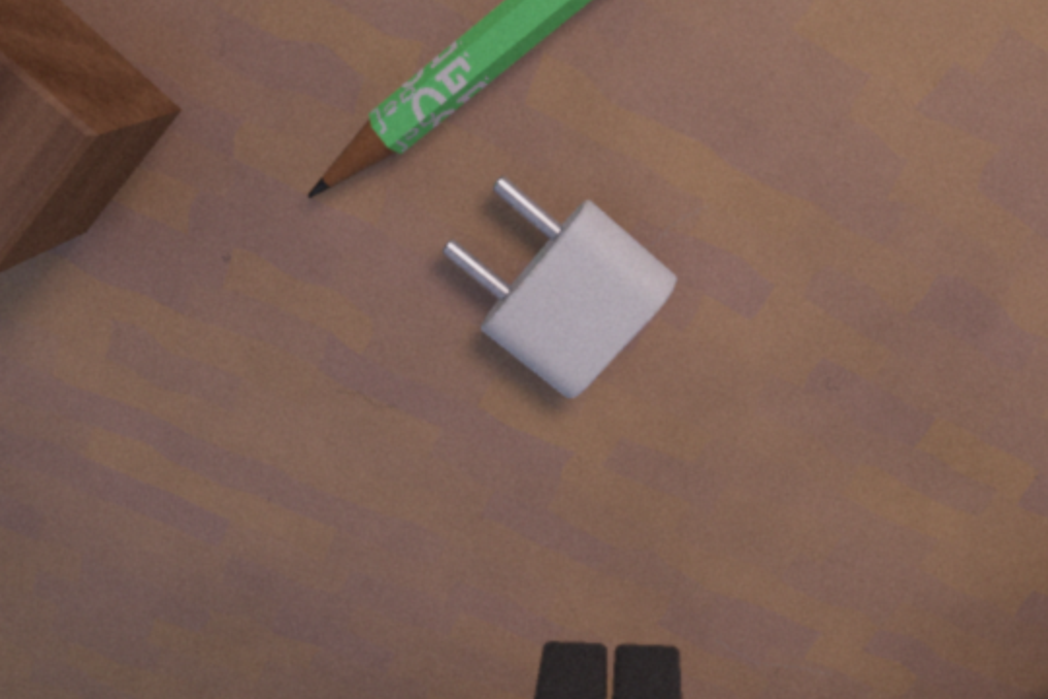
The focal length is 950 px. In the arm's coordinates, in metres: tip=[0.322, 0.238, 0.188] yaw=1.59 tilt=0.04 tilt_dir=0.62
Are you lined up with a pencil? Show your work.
Pencil: at (497, 41)
Going straight down, the gripper lands at: (619, 374)
Gap right in the image ≈ -0.027 m
Gap up in the image ≈ 0.079 m
Image right, in the arm's axes = (cos(yaw), sin(yaw)) = (cos(1.59), sin(1.59)) = (-0.019, 1.000)
Image up, in the arm's axes = (-sin(yaw), cos(yaw)) = (-1.000, -0.019)
Move = gap right * image right + gap up * image up = -0.027 * (-0.019, 1.000) + 0.079 * (-1.000, -0.019) = (-0.078, -0.029) m
Goal = tip + move = (0.322, 0.238) + (-0.078, -0.029) = (0.244, 0.209) m
Length of the move = sqrt((-0.078)^2 + (-0.029)^2) = 0.083 m
Lined up (within 0.02 m)? 0.083 >= 0.02, so no
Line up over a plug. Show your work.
Plug: at (569, 292)
Going straight down, the gripper lands at: (619, 374)
Gap right in the image ≈ -0.011 m
Gap up in the image ≈ 0.026 m
Image right, in the arm's axes = (cos(yaw), sin(yaw)) = (cos(1.59), sin(1.59)) = (-0.019, 1.000)
Image up, in the arm's axes = (-sin(yaw), cos(yaw)) = (-1.000, -0.019)
Move = gap right * image right + gap up * image up = -0.011 * (-0.019, 1.000) + 0.026 * (-1.000, -0.019) = (-0.026, -0.011) m
Goal = tip + move = (0.322, 0.238) + (-0.026, -0.011) = (0.296, 0.227) m
Length of the move = sqrt((-0.026)^2 + (-0.011)^2) = 0.028 m
Already lined up (within 0.02 m)? 0.028 >= 0.02, so no
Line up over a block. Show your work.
Block: at (22, 115)
Going straight down, the gripper lands at: (619, 374)
Gap right in the image ≈ -0.113 m
Gap up in the image ≈ 0.065 m
Image right, in the arm's axes = (cos(yaw), sin(yaw)) = (cos(1.59), sin(1.59)) = (-0.019, 1.000)
Image up, in the arm's axes = (-sin(yaw), cos(yaw)) = (-1.000, -0.019)
Move = gap right * image right + gap up * image up = -0.113 * (-0.019, 1.000) + 0.065 * (-1.000, -0.019) = (-0.063, -0.114) m
Goal = tip + move = (0.322, 0.238) + (-0.063, -0.114) = (0.259, 0.124) m
Length of the move = sqrt((-0.063)^2 + (-0.114)^2) = 0.130 m
Already lined up (within 0.02 m)? 0.130 >= 0.02, so no
